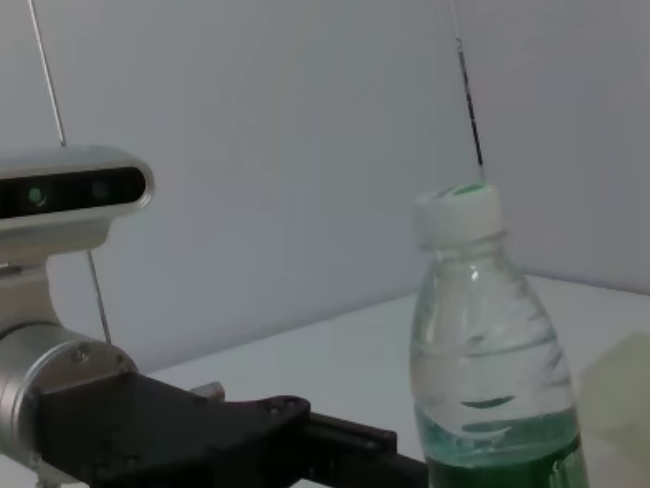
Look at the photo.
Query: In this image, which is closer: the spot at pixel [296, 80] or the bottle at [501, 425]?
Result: bottle at [501, 425]
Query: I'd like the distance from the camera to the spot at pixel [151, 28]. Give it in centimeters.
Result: 89.1
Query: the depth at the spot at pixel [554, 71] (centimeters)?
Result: 88.6
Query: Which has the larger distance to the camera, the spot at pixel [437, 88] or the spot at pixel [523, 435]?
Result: spot at pixel [437, 88]
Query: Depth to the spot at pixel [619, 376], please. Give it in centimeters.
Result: 52.3
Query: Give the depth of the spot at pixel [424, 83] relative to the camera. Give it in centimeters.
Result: 99.6
